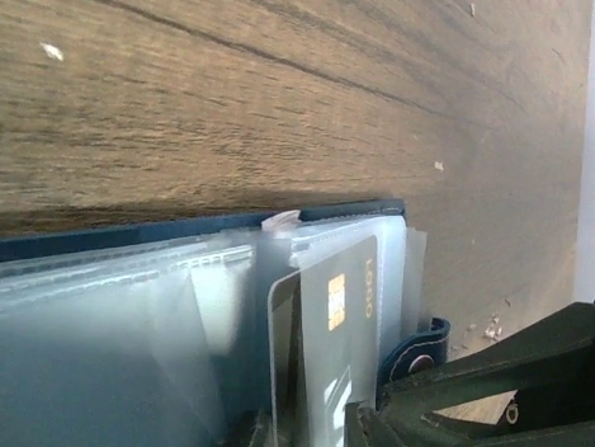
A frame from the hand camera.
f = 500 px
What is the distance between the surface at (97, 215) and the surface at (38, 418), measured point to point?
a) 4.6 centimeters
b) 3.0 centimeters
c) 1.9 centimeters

b

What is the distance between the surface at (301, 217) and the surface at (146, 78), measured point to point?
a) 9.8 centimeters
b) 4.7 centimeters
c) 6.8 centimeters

b

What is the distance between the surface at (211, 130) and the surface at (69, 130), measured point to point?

2.8 centimeters

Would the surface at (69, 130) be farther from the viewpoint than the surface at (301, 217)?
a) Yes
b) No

b

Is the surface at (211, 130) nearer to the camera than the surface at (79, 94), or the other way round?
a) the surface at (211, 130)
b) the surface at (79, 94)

b

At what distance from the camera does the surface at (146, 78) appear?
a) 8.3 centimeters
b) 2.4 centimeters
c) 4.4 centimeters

a

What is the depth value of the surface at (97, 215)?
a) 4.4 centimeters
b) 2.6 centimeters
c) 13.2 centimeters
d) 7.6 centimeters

d

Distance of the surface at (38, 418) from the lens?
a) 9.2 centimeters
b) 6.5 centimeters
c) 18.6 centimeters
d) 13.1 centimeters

b

